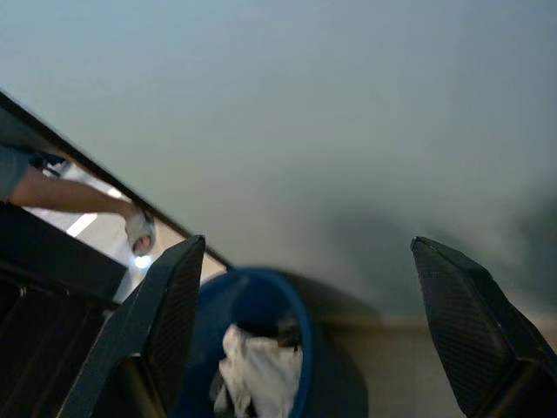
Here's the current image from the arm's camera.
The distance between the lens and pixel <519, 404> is 6.8cm.
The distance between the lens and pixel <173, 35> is 24.6cm.
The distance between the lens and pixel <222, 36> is 23.7cm.
